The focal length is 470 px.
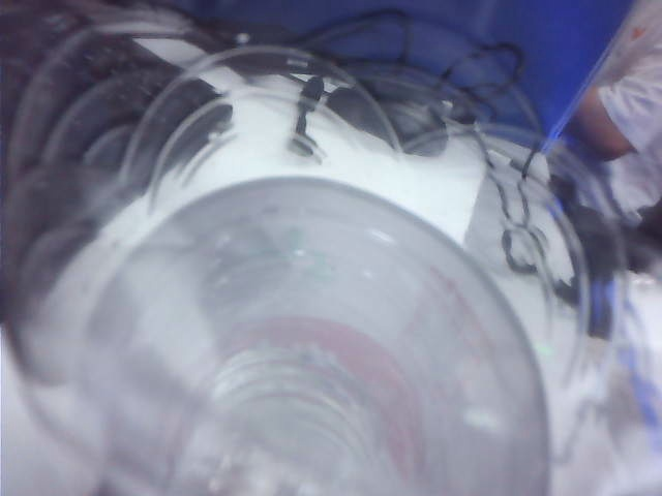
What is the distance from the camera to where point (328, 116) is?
0.41 meters

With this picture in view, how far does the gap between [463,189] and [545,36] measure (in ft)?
0.94

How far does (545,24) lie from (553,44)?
0.03 m

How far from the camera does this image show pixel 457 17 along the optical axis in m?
0.55

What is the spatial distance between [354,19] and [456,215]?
33.1cm

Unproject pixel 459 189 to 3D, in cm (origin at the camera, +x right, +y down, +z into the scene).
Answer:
(9.8, -4.9, 38.6)

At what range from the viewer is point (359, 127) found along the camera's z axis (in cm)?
40.7

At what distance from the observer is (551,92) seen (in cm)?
58.0

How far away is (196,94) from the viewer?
1.056 ft

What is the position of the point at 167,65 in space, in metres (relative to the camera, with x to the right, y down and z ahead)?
(-0.121, -0.129, 0.331)

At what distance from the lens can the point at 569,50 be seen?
55.0 cm

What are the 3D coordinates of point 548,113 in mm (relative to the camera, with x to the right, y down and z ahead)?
(263, -172, 595)

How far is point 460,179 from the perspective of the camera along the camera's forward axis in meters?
0.40

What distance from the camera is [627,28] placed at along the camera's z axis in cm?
53.0

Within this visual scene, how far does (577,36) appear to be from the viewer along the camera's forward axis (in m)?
0.54
